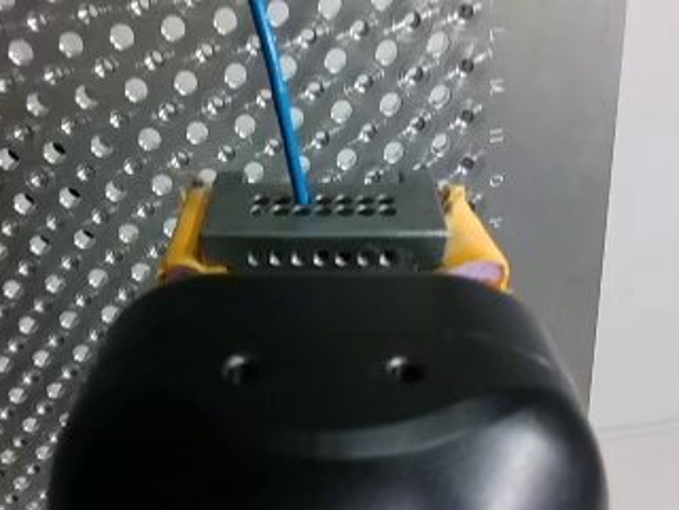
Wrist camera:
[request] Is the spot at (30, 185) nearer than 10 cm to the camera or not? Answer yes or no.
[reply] no
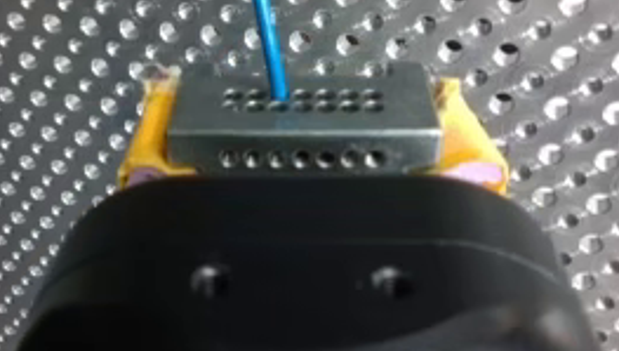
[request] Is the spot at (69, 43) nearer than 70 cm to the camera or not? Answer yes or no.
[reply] yes
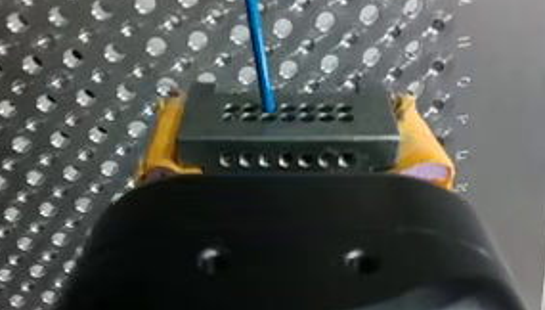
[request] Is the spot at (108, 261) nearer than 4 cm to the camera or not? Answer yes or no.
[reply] no
